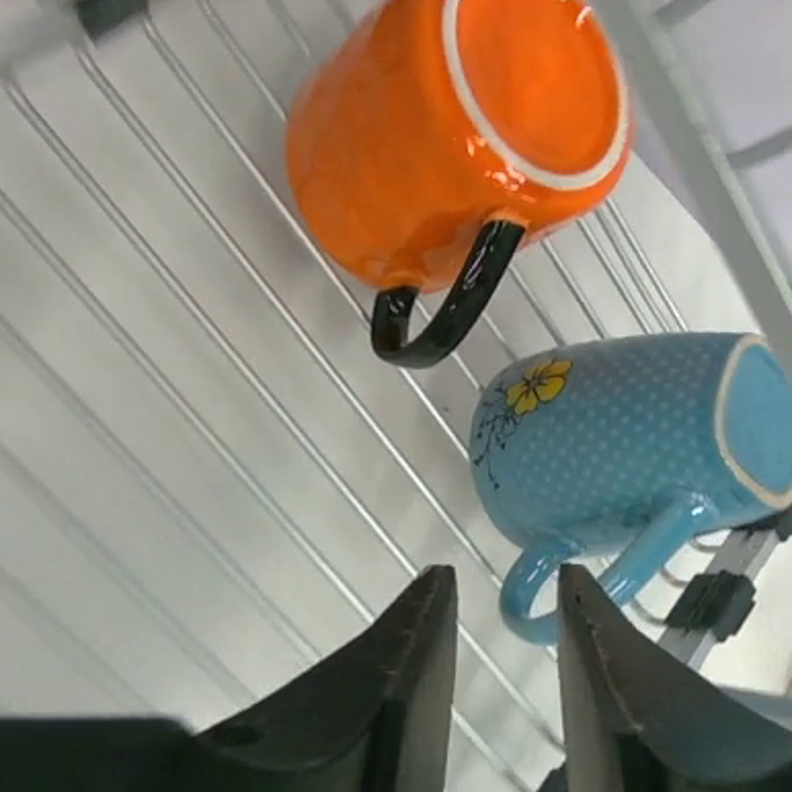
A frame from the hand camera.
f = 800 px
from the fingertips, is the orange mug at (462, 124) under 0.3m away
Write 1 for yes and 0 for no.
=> 1
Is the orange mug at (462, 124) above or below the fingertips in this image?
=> In the image, the orange mug at (462, 124) is above the fingertips.
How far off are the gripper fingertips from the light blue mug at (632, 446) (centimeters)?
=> 11.4cm in a straight line.
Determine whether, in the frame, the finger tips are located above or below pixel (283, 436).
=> In the frame, the finger tips are below pixel (283, 436).
